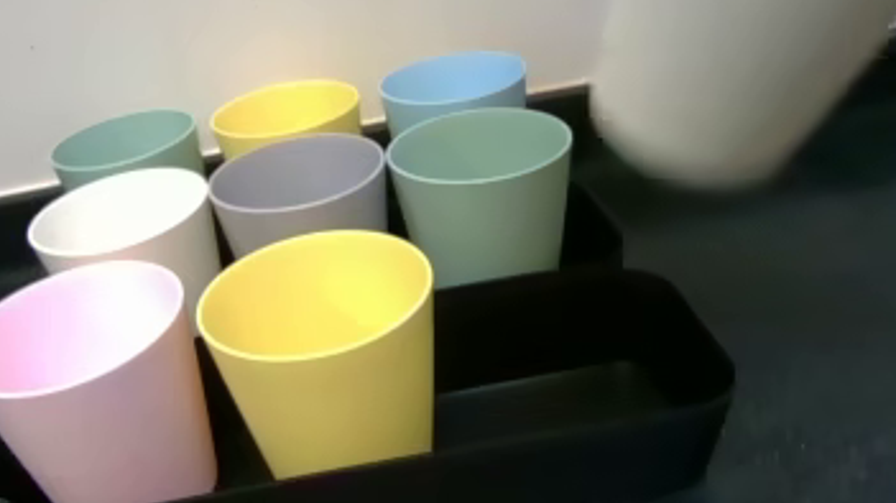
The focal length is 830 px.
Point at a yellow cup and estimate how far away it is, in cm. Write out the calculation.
Pixel: (315, 310)
Edges: (303, 235), (345, 466)
Apparent size = √((345 − 303)² + (466 − 235)²) = 235 px
Physical size ≈ 8.0 cm
Depth = focal length × physical size ÷ apparent size = 830 × 8.0 ÷ 235 = 28.3 cm
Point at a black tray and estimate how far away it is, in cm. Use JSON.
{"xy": [583, 361], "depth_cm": 33.3}
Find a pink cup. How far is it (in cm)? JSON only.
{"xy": [123, 402], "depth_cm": 25.1}
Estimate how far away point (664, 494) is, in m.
0.282
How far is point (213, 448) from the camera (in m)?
0.302
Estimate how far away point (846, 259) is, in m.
0.381
